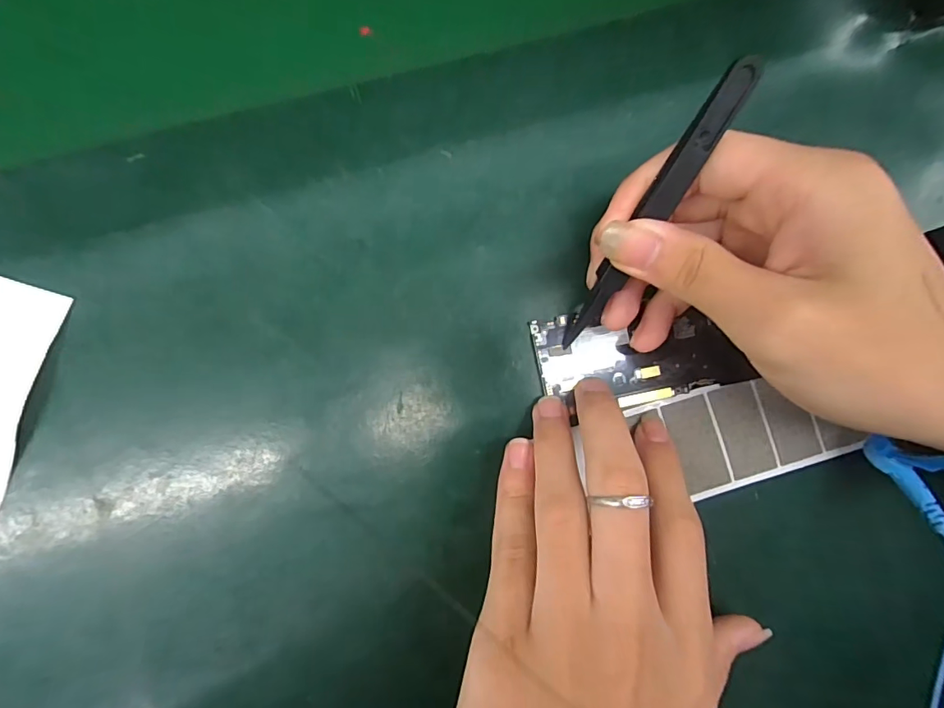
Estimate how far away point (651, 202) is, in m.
0.168
